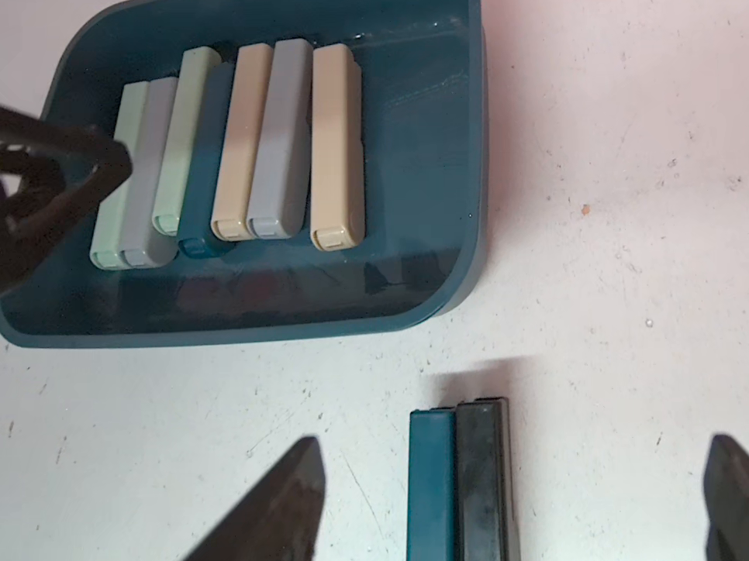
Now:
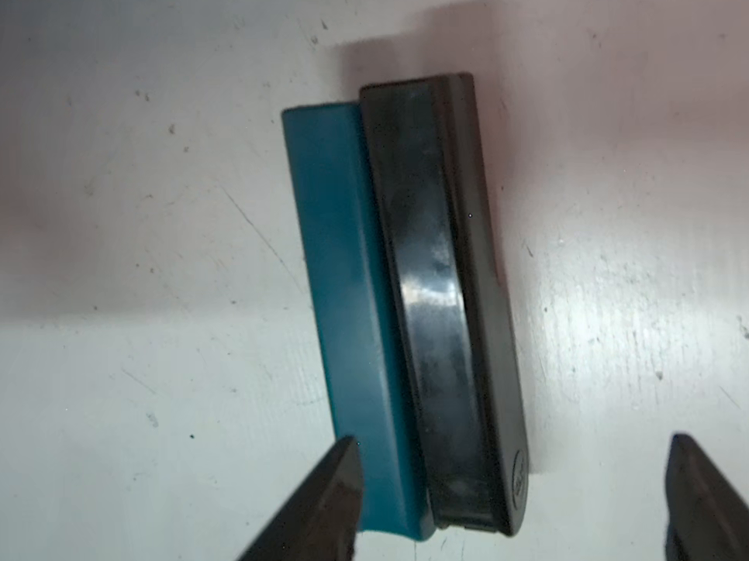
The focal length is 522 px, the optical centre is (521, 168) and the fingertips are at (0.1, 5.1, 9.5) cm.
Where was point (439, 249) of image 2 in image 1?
[489, 499]
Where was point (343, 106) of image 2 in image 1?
[445, 412]
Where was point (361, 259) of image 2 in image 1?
[442, 507]
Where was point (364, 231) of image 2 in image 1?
[446, 488]
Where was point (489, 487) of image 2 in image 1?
out of view
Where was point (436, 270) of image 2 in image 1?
[486, 514]
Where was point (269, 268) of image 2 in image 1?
[363, 518]
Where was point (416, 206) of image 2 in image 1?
[479, 473]
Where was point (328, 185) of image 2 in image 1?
[430, 458]
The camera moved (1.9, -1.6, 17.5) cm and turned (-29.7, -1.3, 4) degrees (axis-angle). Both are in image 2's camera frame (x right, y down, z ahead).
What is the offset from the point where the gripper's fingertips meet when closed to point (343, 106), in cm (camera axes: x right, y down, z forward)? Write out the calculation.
Match in image 1: (445, 412)
Lens distortion: small
Corrected for the turn = (445, 412) rotated by (29.7, 1.3, -4) degrees = (470, 129)
Parallax in x = 470 - 343 = 127 px
Pixels from centre = 470 - 521 = -51 px
Depth = (focal length * move right - pixels from centre * move ahead) / parallax = (522 * 1.9 - (-51) * 17.5) / 127 = (991.8 - (-892.5)) / 127 = 1884.3 / 127 = 14.8 cm
Right of the camera ~ -5.0 cm
Down from the camera ~ -1.6 cm
Offset = (right, down, depth) - fingertips = (-5.0, -1.6, 14.8) - (0.1, 5.1, 9.5) = (-5.1, -6.7, 5.3) cm
If I closed now, would that point be between the fingertips? no
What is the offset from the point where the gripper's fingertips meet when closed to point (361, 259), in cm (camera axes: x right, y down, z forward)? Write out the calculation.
Match in image 1: (442, 507)
Lens distortion: small
Corrected for the turn = (442, 507) rotated by (29.7, 1.3, -4) degrees = (477, 201)
Parallax in x = 477 - 361 = 116 px
Pixels from centre = 477 - 521 = -44 px
Depth = (focal length * move right - pixels from centre * move ahead) / parallax = (522 * 1.9 - (-44) * 17.5) / 116 = (991.8 - (-770)) / 116 = 1761.8 / 116 = 15.2 cm
Right of the camera ~ -4.6 cm
Down from the camera ~ 2.5 cm
Offset = (right, down, depth) - fingertips = (-4.6, 2.5, 15.2) - (0.1, 5.1, 9.5) = (-4.7, -2.6, 5.7) cm
If I closed now, would that point be between the fingertips? no
